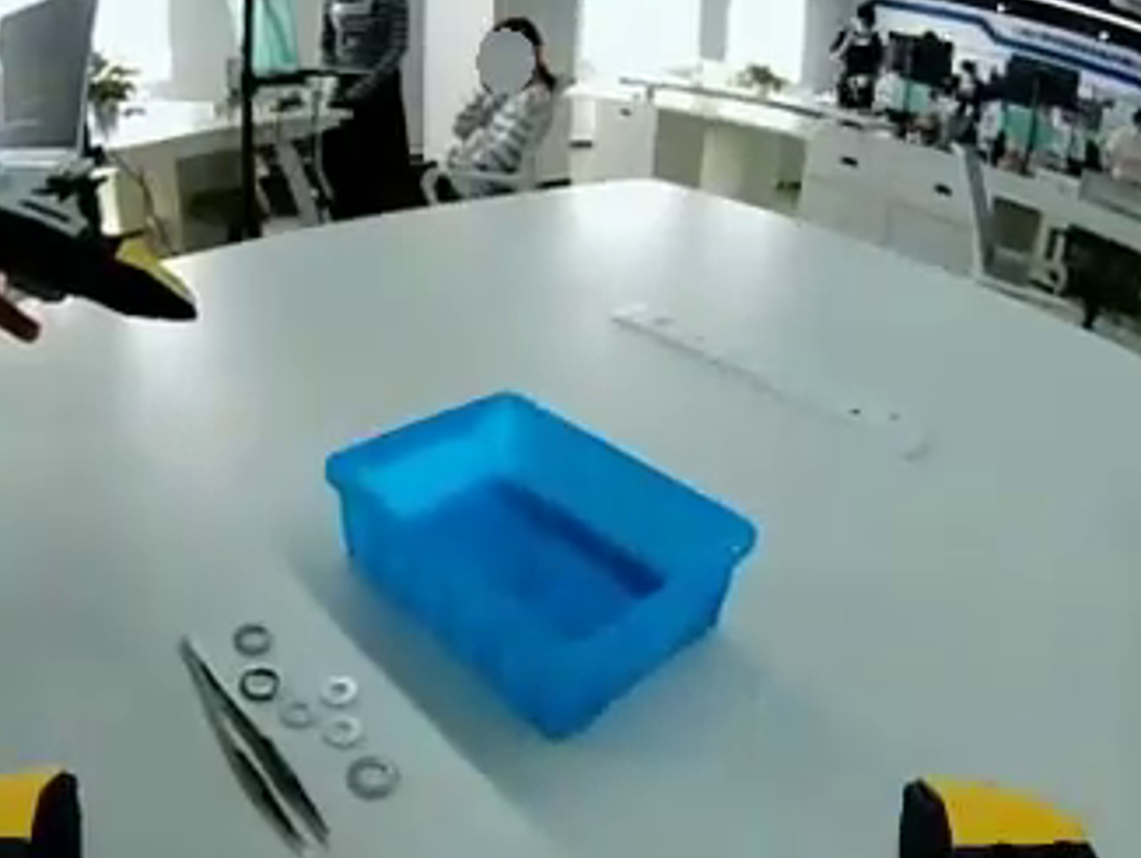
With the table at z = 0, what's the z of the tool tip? 12.0 cm
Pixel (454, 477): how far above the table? 1.6 cm
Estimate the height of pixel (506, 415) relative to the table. 4.2 cm
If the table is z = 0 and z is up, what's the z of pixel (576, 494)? 1.9 cm
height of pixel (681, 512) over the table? 4.2 cm
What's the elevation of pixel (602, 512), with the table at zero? 1.9 cm
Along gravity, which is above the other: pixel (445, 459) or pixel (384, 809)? Pixel (445, 459)
